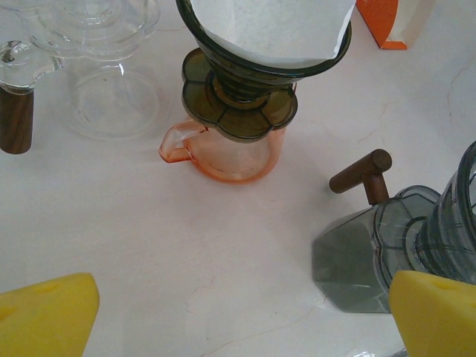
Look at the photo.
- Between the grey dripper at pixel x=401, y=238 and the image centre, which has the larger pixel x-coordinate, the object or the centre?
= the object
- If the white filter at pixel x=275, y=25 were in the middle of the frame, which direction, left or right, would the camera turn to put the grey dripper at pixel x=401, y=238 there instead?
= right
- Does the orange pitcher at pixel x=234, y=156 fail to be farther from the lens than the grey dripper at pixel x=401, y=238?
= no
